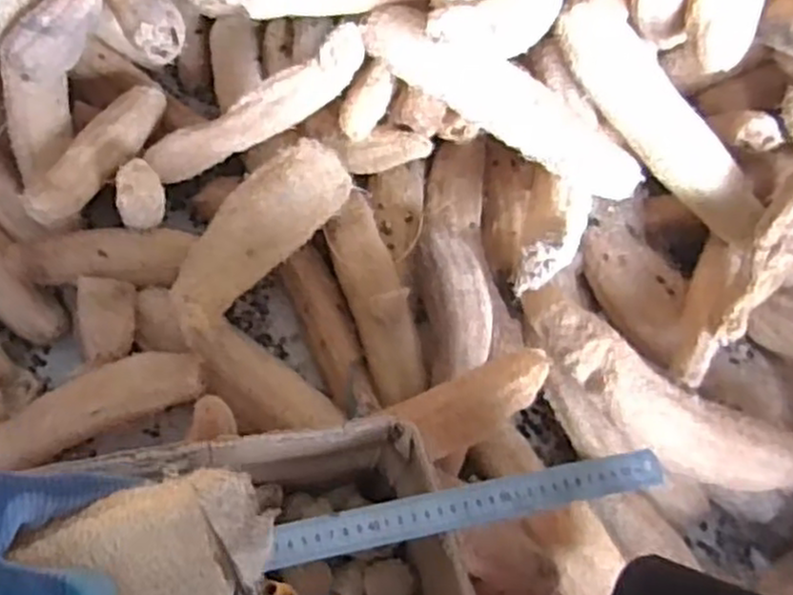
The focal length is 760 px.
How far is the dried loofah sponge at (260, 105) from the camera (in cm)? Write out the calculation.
Endpoints: (158, 178), (365, 45)
Physical size ≈ 29.3 cm
Size in pixels = √((365 − 158)² + (178 − 45)²) = 246 px
Distance = focal length × physical size / size in pixels = 760 × 29.3 / 246 = 90.5 cm
